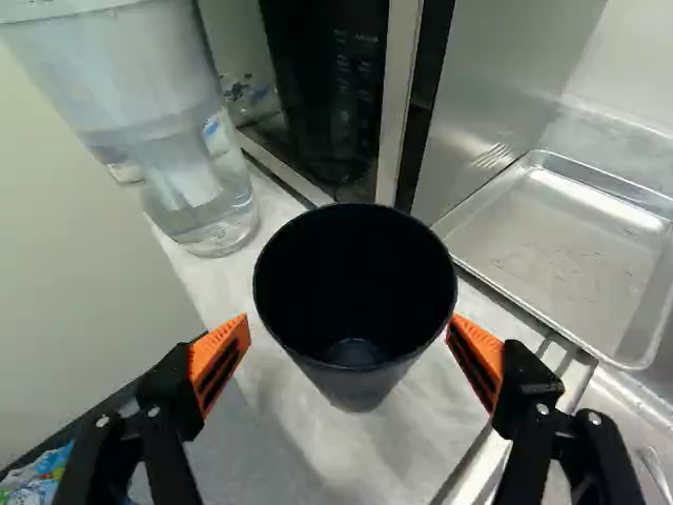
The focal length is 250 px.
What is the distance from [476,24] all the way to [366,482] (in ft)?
1.084

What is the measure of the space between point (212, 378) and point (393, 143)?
7.51 inches

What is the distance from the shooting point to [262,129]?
35.1cm

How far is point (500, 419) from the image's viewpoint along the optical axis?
117 millimetres

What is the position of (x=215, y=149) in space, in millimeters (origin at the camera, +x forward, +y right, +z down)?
(249, -131, -112)

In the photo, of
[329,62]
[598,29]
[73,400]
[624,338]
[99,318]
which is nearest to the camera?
[329,62]

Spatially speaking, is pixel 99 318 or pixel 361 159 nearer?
pixel 361 159

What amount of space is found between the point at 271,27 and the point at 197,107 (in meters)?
0.097

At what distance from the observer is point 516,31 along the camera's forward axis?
0.625ft

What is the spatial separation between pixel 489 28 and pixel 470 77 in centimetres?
2.9

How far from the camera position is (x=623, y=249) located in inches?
12.46

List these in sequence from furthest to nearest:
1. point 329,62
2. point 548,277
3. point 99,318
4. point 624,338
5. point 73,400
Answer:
point 73,400
point 99,318
point 548,277
point 624,338
point 329,62

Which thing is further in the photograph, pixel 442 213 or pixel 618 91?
pixel 618 91

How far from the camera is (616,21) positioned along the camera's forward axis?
1.041 feet

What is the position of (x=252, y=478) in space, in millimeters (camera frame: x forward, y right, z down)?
(857, -322, 748)

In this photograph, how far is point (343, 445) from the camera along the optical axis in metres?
0.206

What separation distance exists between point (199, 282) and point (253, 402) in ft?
0.542

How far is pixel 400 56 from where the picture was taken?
145mm

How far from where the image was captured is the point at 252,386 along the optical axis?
23.7 centimetres

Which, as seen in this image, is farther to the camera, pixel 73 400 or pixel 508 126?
pixel 73 400

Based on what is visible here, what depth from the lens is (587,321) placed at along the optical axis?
0.257 m

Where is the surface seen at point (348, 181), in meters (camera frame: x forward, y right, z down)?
(0.256, 0.003, -0.083)

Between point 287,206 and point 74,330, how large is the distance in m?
0.859
